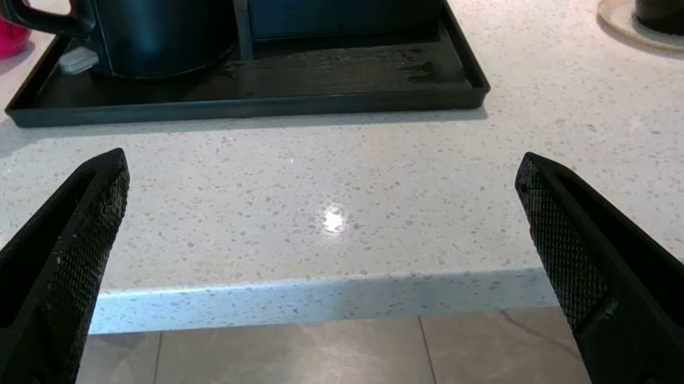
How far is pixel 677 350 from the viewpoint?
0.08 metres

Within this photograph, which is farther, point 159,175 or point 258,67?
point 258,67

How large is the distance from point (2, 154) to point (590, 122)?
0.41 metres

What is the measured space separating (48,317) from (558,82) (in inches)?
16.52

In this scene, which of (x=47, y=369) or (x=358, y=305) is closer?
(x=47, y=369)

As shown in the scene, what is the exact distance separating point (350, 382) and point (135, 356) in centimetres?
49.7

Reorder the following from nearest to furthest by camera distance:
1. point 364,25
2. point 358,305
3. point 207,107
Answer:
1. point 358,305
2. point 207,107
3. point 364,25

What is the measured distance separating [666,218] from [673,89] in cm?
14.2

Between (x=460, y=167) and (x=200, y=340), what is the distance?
3.322 feet

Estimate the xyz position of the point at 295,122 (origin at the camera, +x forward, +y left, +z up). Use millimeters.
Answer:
(366, 33, 49)

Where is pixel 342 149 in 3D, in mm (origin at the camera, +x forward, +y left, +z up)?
(348, 0, 28)

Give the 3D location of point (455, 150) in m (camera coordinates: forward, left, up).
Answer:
(0.353, -0.073, 0.027)

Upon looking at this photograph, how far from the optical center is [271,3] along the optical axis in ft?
1.40

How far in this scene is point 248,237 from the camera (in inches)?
11.53

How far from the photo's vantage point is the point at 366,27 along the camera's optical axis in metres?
0.46

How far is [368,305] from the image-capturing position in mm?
289

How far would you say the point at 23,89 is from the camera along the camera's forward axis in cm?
36.3

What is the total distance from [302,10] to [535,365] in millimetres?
1006

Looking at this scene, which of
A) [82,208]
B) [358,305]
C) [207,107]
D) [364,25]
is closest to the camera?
[82,208]

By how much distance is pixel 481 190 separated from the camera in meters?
0.33

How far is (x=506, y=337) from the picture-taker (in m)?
1.22

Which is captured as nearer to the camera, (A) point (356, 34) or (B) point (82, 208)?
(B) point (82, 208)

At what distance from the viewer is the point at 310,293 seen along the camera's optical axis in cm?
27.8
